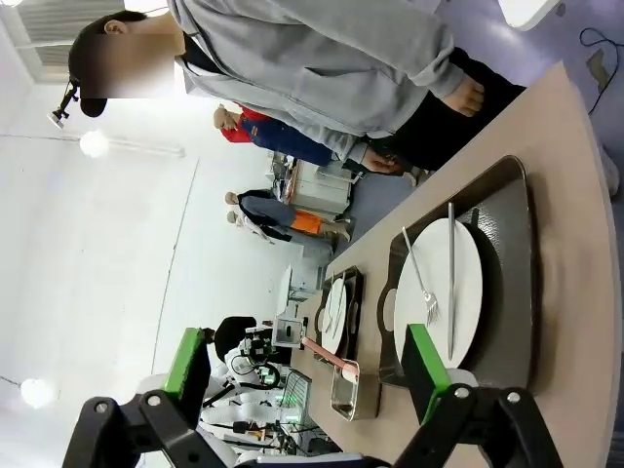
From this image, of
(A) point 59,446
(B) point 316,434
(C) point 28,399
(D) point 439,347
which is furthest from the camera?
(A) point 59,446

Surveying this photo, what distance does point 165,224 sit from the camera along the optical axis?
463.5cm

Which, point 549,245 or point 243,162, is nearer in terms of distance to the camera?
point 549,245

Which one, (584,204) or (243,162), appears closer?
(584,204)

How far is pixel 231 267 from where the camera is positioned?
192.08 inches

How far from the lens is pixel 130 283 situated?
432.8 centimetres

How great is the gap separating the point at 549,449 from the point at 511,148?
44.1cm

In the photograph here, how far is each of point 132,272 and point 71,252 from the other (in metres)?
0.95

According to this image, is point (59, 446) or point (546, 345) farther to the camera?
point (59, 446)

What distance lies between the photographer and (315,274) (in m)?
5.31

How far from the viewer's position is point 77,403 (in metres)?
3.71

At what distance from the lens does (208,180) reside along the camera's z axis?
4.95 m

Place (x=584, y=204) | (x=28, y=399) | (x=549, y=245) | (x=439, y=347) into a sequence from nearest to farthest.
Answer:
1. (x=584, y=204)
2. (x=549, y=245)
3. (x=439, y=347)
4. (x=28, y=399)

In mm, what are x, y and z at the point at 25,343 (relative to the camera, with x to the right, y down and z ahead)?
(-3970, 1438, 3578)

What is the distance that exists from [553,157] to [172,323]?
15.858 ft

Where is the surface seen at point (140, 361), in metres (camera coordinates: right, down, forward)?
(-2.323, 1.642, 4.203)

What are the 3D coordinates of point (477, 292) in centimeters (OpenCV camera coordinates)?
(20.7, 6.6, 41.1)

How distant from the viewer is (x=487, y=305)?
41.4 centimetres

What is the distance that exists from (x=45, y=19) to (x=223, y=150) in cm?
319.5

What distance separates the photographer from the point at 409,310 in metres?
0.60

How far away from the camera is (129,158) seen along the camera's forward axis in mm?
4590

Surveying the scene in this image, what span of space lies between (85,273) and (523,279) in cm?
504.6

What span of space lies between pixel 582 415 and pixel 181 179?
16.980 ft
